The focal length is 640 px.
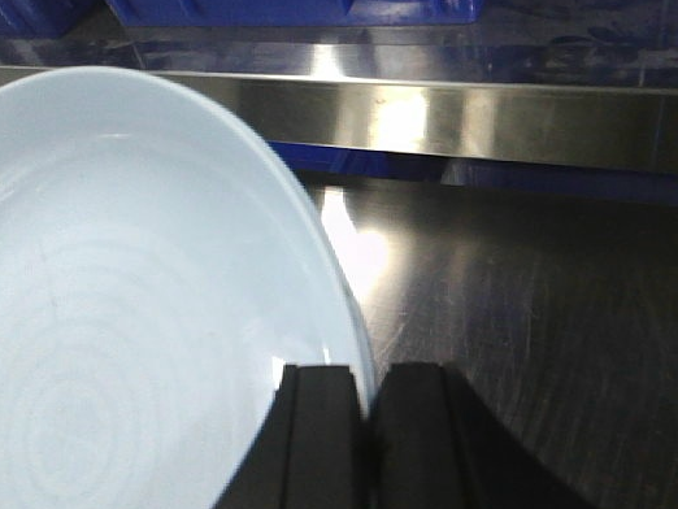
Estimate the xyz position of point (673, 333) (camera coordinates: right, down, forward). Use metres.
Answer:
(0.191, 0.045, 0.363)

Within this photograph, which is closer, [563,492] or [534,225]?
[563,492]

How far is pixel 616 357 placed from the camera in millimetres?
364

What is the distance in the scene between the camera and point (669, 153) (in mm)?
333

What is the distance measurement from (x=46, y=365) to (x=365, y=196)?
36.6cm

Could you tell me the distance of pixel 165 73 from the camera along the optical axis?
1.511 feet

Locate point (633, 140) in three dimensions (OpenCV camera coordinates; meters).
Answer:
(0.158, -0.061, 0.339)

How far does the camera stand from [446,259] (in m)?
0.449

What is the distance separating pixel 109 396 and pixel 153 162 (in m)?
0.062

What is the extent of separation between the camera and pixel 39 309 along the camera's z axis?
7.03 inches

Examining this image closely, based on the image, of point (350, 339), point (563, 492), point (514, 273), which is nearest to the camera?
point (563, 492)

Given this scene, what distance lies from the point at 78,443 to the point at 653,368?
30.2 centimetres

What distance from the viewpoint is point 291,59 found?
0.431 metres

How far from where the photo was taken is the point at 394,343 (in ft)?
1.352

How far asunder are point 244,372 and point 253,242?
0.031 metres

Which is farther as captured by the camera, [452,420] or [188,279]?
[188,279]

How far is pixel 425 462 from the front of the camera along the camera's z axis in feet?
0.282

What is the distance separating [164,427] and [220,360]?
0.023 metres

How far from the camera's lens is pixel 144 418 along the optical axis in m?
0.168

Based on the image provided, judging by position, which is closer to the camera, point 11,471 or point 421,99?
point 11,471

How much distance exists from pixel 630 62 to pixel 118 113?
0.272 metres

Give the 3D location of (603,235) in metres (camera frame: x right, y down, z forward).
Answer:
(0.175, -0.012, 0.420)

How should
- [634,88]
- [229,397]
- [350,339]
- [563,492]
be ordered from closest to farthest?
[563,492] → [350,339] → [229,397] → [634,88]
